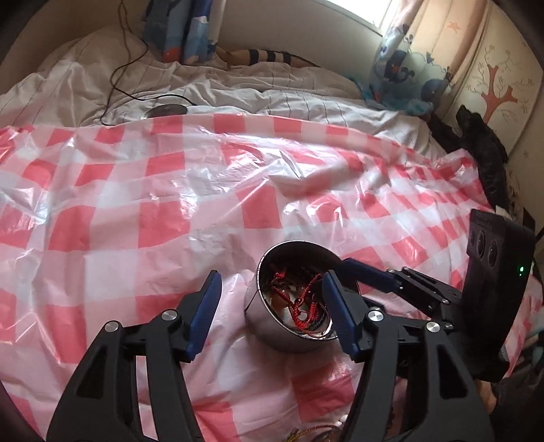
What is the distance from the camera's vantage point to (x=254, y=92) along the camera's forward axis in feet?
1.601

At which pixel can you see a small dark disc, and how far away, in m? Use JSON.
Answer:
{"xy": [166, 109], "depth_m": 0.349}

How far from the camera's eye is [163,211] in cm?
20.4

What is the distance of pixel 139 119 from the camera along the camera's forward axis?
319 millimetres

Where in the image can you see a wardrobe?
[503, 68]

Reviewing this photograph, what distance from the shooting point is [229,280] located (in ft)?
0.632

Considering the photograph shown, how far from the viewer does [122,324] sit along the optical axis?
0.397ft

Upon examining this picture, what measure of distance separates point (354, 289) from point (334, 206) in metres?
0.149

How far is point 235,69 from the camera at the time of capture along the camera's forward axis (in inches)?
22.06

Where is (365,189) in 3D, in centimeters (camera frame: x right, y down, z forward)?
(17.8, -6.0, 36.2)

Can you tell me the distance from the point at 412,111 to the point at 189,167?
102.8 centimetres

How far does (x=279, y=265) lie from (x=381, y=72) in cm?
95.4

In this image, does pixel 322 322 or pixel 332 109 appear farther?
pixel 332 109

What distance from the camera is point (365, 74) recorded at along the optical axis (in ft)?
2.635

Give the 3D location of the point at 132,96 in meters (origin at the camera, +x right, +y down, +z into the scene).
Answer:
(-0.324, -0.295, 0.347)

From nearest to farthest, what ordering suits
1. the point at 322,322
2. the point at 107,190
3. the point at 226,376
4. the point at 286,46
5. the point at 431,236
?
the point at 226,376, the point at 322,322, the point at 107,190, the point at 431,236, the point at 286,46

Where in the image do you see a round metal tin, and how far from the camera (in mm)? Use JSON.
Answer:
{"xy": [272, 335], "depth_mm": 151}

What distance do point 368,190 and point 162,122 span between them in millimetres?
403

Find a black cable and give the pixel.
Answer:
(121,69)

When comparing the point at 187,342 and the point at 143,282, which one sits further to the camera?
the point at 143,282

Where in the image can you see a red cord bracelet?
(302, 314)

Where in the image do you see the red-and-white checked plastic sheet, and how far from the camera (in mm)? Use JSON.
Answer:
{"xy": [136, 210], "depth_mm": 193}

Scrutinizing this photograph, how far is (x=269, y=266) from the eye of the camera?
0.602 ft
